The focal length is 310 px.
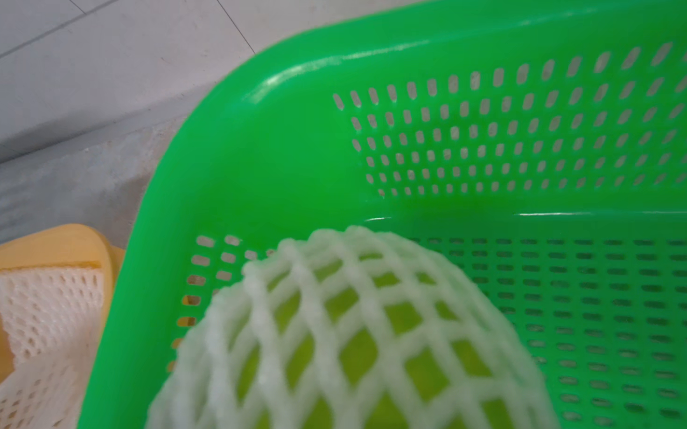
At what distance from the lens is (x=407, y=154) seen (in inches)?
5.69

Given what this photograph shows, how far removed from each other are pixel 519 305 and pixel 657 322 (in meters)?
0.056

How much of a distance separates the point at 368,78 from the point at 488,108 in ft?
0.155

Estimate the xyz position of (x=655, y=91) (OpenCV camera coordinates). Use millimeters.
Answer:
(104, -38, 100)

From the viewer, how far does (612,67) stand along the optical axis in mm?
96

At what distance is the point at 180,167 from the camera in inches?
5.02

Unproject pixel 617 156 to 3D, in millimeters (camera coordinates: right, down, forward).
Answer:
(113, -22, 123)

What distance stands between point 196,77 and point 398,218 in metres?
0.234

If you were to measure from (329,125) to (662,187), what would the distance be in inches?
5.81

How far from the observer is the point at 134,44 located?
10.45 inches

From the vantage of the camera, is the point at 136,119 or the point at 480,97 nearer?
the point at 480,97

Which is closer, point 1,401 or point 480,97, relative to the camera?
point 480,97

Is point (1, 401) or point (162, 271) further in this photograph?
point (1, 401)

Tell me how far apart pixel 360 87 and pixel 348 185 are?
57 millimetres

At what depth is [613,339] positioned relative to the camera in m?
0.133

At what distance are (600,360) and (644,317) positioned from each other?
26mm

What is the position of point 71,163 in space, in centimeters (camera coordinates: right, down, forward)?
(-27.1, -4.8, 33.0)

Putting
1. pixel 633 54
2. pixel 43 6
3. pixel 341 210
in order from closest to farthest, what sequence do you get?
pixel 633 54
pixel 341 210
pixel 43 6

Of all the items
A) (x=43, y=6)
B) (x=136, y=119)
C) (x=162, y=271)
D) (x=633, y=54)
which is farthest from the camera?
(x=136, y=119)

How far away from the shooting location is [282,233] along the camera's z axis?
0.163 metres

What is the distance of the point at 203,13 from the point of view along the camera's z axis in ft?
0.805

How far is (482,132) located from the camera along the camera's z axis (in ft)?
0.416

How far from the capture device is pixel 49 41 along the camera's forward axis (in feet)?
0.852
